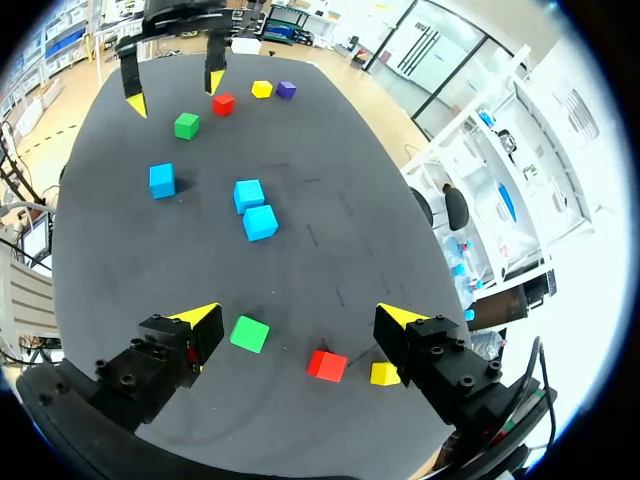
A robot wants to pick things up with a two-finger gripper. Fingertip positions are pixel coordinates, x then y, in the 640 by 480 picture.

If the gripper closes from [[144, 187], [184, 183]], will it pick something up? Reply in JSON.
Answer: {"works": true}

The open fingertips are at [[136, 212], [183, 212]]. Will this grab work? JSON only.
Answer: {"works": false, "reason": "misses"}

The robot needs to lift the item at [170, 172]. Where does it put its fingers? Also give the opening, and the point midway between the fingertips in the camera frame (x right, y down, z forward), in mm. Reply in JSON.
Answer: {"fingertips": [[145, 189], [183, 182]], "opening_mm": 54, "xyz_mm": [-182, -61, 222]}

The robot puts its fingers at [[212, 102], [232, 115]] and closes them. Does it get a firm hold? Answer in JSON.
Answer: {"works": true}

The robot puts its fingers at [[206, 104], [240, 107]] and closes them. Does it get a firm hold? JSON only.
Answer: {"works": true}

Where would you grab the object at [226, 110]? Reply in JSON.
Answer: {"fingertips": [[208, 103], [236, 114]]}

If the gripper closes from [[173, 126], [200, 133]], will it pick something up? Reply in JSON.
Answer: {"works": true}

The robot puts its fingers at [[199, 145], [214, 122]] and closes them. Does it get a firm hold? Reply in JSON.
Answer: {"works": false, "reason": "misses"}

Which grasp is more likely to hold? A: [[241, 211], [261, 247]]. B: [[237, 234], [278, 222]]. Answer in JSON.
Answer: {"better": "B", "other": "blocked"}

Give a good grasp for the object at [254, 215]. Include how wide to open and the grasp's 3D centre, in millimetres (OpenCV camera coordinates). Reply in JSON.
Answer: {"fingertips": [[237, 244], [276, 211]], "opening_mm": 69, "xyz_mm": [-58, -8, 253]}

